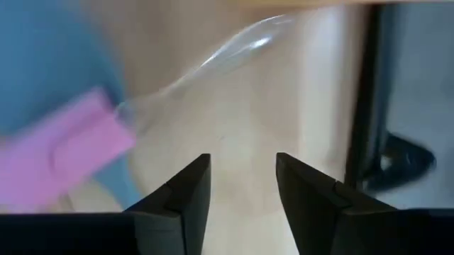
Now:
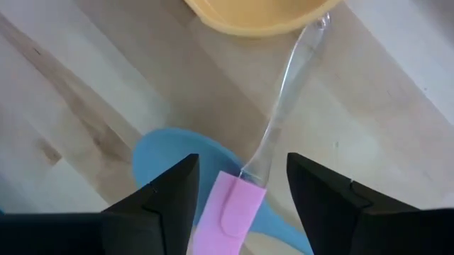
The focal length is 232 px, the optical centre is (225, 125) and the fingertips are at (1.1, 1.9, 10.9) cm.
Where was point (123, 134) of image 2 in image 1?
out of view
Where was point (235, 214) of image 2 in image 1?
[81, 146]
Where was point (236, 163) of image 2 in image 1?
[118, 93]
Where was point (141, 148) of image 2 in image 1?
out of view
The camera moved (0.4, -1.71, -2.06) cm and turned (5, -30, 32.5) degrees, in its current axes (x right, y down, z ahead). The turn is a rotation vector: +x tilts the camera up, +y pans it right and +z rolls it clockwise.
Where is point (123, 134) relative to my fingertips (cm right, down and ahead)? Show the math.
Same point in image 1: out of view, so can't triangulate
Depth ≈ 17.0 cm
Right of the camera = (x − centre x) × depth ÷ focal length = (123 − 225) × 17.0 ÷ 232 = -7.5 cm
Down from the camera = (y − centre y) × depth ÷ focal length = (134 − 125) × 17.0 ÷ 232 = 0.7 cm
Offset = (right, down, depth) − fingertips = (-7.5, 0.7, 17.0) − (1.1, 1.9, 10.9) = (-8.6, -1.2, 6.1) cm
Between the fingers? no
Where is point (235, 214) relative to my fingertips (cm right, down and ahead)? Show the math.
Same point in image 1: (81, 146)
Lens distortion: small
With the camera's turn undone = (81, 146) rotated by (-5, 30, -32.5) degrees = (245, 196)
Disparity in y = 196 − 214 = -18 px
Pixels from centre = 196 − 125 = 71 px
Depth = (focal length × move down − pixels from centre × move ahead) ÷ disparity = (232 × (-1.71) − 71 × (-2.06)) ÷ (-18) = (-396.72 − (-146.26)) ÷ (-18) = -250.46 ÷ (-18) = 13.9 cm
Right of the camera = (x − centre x) × depth ÷ focal length = (235 − 225) × 13.9 ÷ 232 = 0.6 cm
Down from the camera = (y − centre y) × depth ÷ focal length = (214 − 125) × 13.9 ÷ 232 = 5.3 cm
Offset = (right, down, depth) − fingertips = (0.6, 5.3, 13.9) − (1.1, 1.9, 10.9) = (-0.5, 3.4, 3.0) cm
Between the fingers? no
